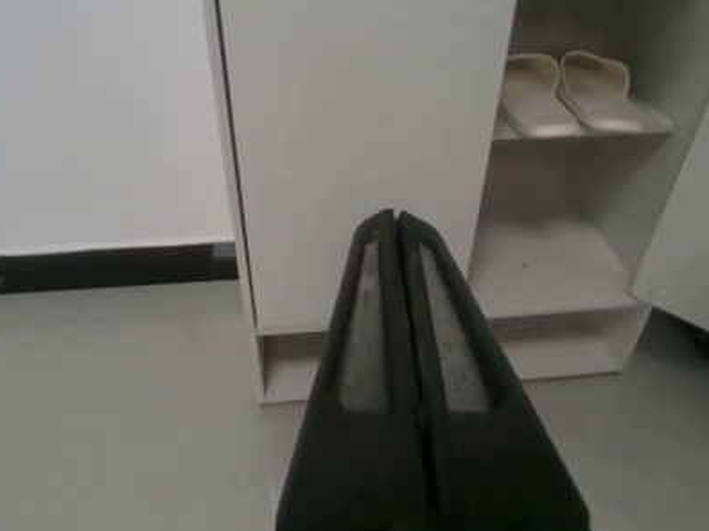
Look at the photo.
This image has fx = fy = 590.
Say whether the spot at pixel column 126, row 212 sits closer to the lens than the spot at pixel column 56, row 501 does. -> no
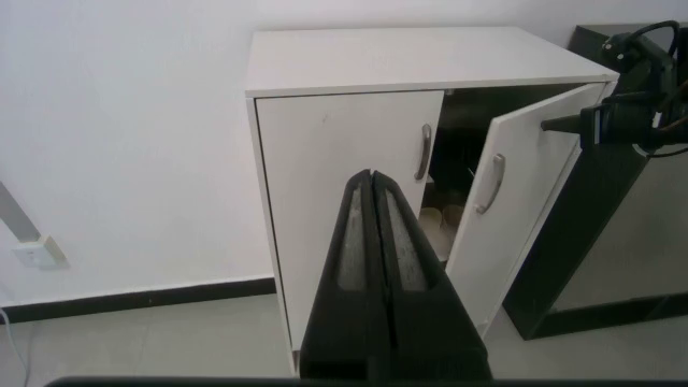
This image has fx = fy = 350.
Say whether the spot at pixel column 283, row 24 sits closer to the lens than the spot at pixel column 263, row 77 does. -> no
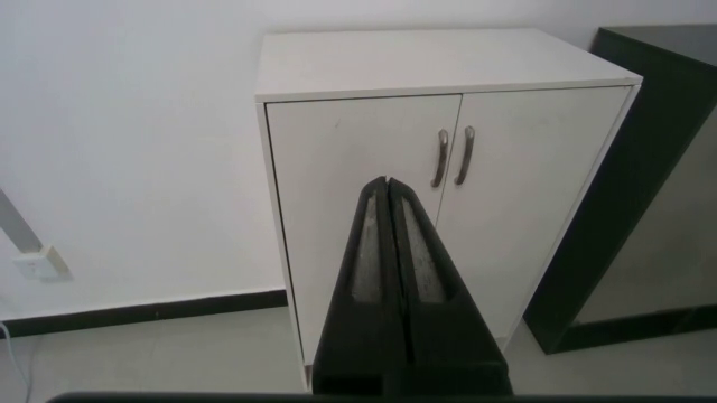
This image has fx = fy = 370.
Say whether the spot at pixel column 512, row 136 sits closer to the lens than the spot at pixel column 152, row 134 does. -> yes
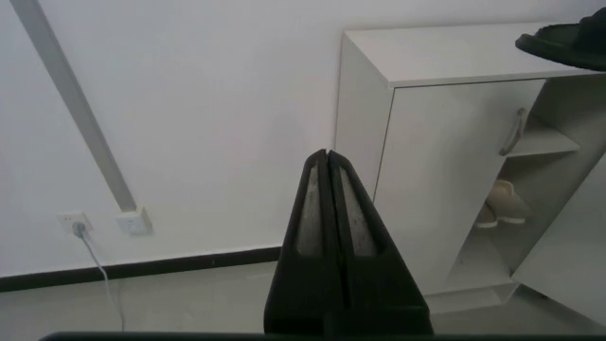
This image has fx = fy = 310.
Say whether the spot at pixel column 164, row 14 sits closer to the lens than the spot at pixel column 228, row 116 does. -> yes
